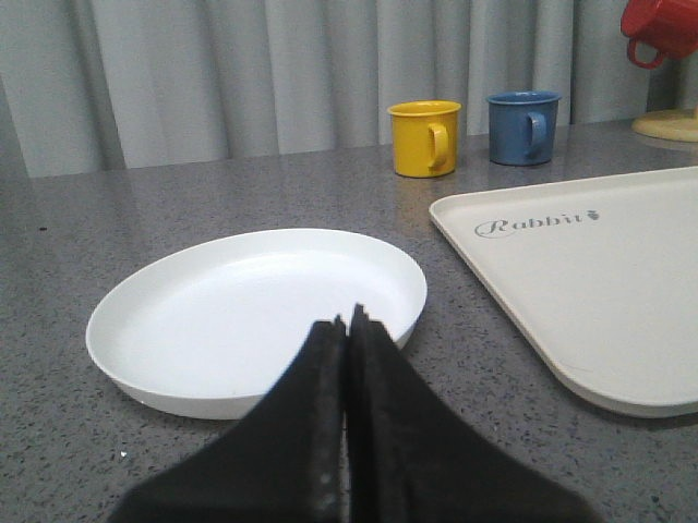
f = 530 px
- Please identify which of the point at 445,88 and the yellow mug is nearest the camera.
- That's the yellow mug.
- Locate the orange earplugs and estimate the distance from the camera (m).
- I don't see any orange earplugs in this image.
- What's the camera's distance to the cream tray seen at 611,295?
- 0.306m or so.
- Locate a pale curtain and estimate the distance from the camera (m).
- 241,76, 0.693m
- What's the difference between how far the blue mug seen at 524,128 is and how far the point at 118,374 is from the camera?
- Looks like 0.295m.
